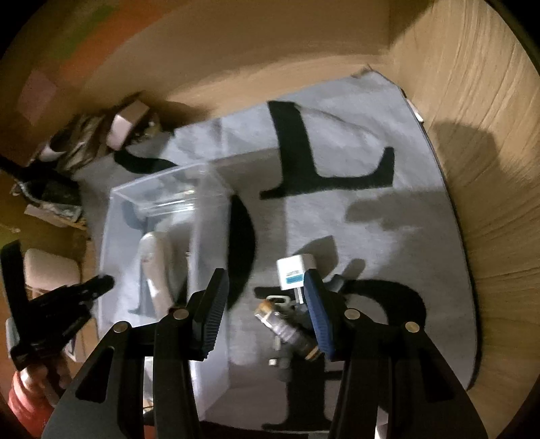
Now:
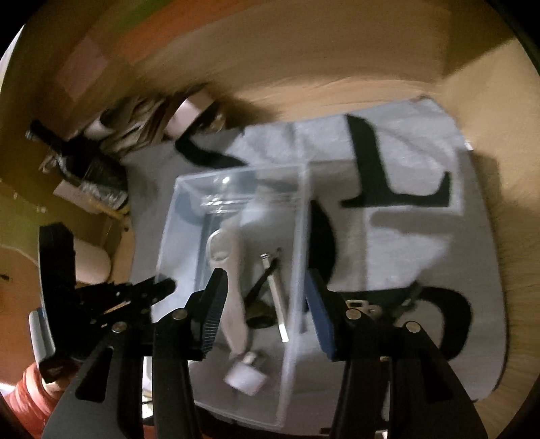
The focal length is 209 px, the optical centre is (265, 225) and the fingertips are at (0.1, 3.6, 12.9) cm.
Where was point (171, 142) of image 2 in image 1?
[111, 154]
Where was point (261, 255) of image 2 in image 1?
[185, 254]
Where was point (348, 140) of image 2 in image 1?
[272, 127]
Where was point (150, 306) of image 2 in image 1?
[93, 305]
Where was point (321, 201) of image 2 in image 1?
[241, 195]
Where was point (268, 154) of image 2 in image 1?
[197, 153]
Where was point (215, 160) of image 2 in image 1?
[150, 166]
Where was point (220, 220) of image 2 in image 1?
[156, 222]
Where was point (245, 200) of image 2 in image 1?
[176, 201]
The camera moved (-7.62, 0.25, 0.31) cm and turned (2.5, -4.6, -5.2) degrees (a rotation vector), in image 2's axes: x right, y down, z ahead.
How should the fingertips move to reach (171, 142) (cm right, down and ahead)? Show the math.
In image 1: (111, 154)
Lens distortion: too large to triangulate
Depth: about 28.0 cm
Right of the camera: about -14.4 cm
Down from the camera: about -12.8 cm
Offset = (right, down, depth) - fingertips = (-14.4, -12.8, 28.0) - (0.1, 3.6, 12.9) = (-14.5, -16.4, 15.1) cm
Between the fingers? no
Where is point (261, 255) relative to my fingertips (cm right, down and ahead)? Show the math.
In image 1: (185, 254)
Lens distortion: too large to triangulate
Depth: about 24.1 cm
Right of the camera = (x - centre x) * depth / focal length = (261 - 265) * 24.1 / 209 = -0.5 cm
Down from the camera = (y - centre y) * depth / focal length = (255 - 225) * 24.1 / 209 = 3.5 cm
Offset = (right, down, depth) - fingertips = (-0.5, 3.5, 24.1) - (0.1, 3.6, 12.9) = (-0.6, -0.1, 11.2) cm
Between the fingers? no
